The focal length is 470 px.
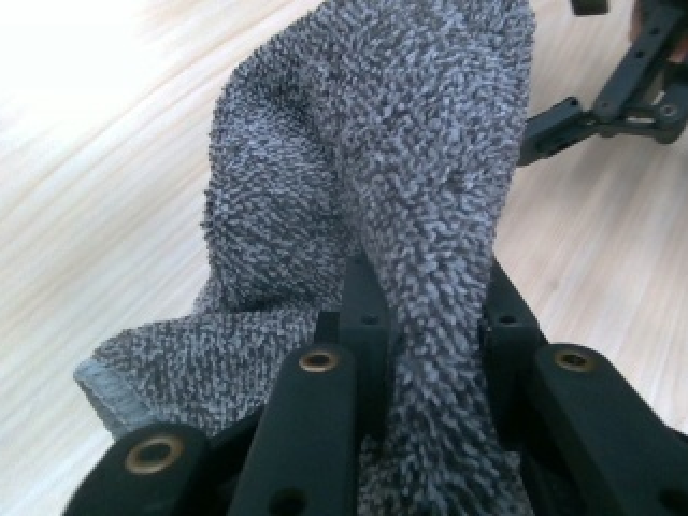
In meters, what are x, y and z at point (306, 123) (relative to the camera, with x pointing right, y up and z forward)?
(-0.008, 0.030, 0.106)

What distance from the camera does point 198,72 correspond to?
25.1 centimetres

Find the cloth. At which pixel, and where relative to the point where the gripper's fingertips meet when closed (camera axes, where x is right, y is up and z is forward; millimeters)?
(390, 162), offset (-8, 24, -31)

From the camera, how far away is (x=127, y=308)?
196 millimetres

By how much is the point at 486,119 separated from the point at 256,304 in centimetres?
6.7

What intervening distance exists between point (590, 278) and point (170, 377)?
8.21 inches

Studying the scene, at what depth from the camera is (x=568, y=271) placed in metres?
0.23

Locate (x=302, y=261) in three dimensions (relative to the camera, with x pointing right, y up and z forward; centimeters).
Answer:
(-0.9, -0.1, 10.9)

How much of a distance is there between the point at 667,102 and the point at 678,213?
113mm

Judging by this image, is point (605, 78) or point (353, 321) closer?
point (353, 321)

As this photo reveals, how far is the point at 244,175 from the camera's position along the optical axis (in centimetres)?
10.7

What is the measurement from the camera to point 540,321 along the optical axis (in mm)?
217

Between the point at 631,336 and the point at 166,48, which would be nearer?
the point at 631,336

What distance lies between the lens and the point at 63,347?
18.7 centimetres

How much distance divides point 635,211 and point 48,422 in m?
0.30

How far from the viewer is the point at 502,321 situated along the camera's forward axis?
0.236 feet

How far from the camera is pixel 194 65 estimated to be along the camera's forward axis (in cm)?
25.3

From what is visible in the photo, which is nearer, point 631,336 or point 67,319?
point 67,319
